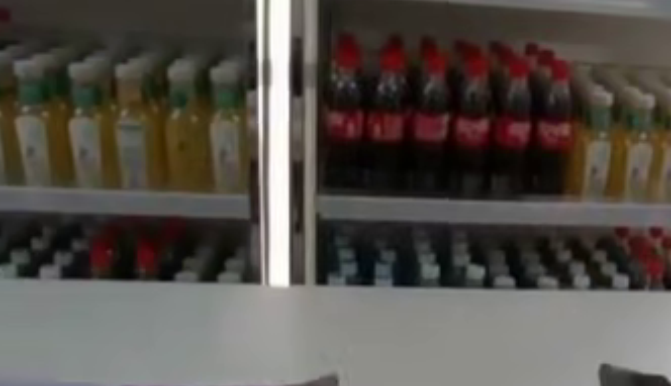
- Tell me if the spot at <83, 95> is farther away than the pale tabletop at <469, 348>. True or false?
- True
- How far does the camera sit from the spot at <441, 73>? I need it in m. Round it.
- 1.10m
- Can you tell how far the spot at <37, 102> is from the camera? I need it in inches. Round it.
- 45in
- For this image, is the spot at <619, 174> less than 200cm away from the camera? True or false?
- True
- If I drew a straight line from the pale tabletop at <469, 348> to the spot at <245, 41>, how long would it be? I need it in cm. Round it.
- 107cm
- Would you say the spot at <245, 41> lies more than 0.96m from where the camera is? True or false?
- True
